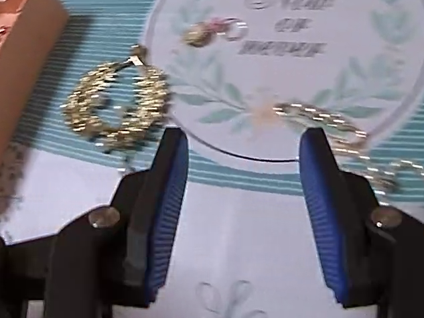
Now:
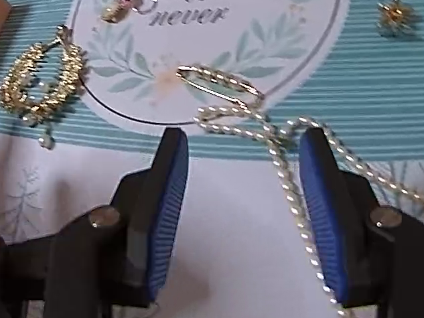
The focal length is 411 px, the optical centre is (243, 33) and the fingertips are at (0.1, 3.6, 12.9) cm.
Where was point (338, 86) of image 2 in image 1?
out of view
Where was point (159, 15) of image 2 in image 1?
[248, 44]
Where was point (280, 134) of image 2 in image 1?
[386, 176]
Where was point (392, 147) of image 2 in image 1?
out of view
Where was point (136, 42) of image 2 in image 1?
[227, 71]
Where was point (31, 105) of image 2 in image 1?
[107, 130]
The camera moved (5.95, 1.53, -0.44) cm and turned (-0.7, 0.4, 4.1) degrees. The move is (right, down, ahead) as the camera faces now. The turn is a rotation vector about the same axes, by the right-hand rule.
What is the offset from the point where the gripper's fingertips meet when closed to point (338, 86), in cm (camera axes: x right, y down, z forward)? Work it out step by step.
Match in image 1: out of view, so can't triangulate
Depth ≈ 21.2 cm
Right of the camera = (x − centre x) × depth ÷ focal length = (338 − 243) × 21.2 ÷ 411 = 4.9 cm
Down from the camera = (y − centre y) × depth ÷ focal length = (86 − 33) × 21.2 ÷ 411 = 2.7 cm
Offset = (right, down, depth) − fingertips = (4.9, 2.7, 21.2) − (0.1, 3.6, 12.9) = (4.8, -0.9, 8.3) cm
If I closed now, would that point be between the fingertips? no
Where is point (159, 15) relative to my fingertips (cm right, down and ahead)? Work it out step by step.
Match in image 1: (248, 44)
Lens distortion: small
Without the rotation = (248, 44) rotated by (0.7, -0.4, -4.1) degrees = (246, 39)
Parallax in x = 246 − 159 = 87 px
Pixels from centre = 246 − 243 = 3 px
Depth = (focal length × move right − pixels from centre × move ahead) ÷ parallax = (411 × 5.95 − 3 × (-0.44)) ÷ 87 = (2445.45 − (-1.32)) ÷ 87 = 2446.77 ÷ 87 = 28.1 cm
Right of the camera = (x − centre x) × depth ÷ focal length = (159 − 243) × 28.1 ÷ 411 = -5.7 cm
Down from the camera = (y − centre y) × depth ÷ focal length = (15 − 33) × 28.1 ÷ 411 = -1.2 cm
Offset = (right, down, depth) − fingertips = (-5.7, -1.2, 28.1) − (0.1, 3.6, 12.9) = (-5.8, -4.8, 15.2) cm
If I closed now, would that point be between the fingertips? no
